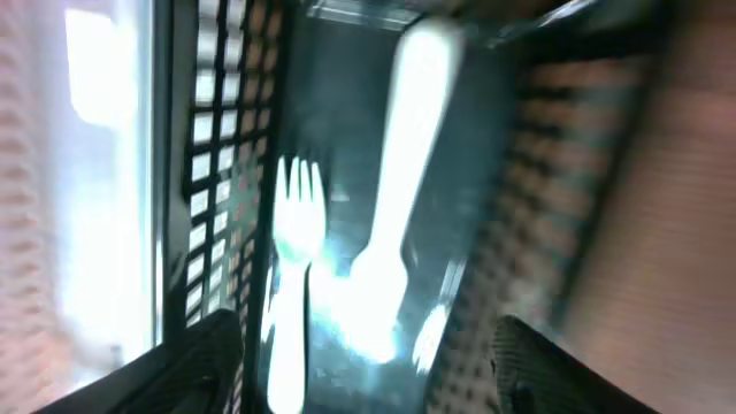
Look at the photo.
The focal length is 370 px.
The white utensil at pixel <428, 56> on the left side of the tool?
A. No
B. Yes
A.
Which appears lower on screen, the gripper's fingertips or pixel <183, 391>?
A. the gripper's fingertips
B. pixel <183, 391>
B.
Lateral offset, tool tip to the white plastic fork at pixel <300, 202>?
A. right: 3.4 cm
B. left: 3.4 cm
B.
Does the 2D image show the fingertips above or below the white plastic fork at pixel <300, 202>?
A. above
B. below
B.
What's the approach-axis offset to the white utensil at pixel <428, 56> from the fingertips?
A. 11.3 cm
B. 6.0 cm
A.
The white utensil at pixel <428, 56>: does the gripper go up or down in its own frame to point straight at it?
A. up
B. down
A.
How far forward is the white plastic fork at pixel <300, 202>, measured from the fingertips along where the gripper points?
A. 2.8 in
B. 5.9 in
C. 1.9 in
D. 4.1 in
D.
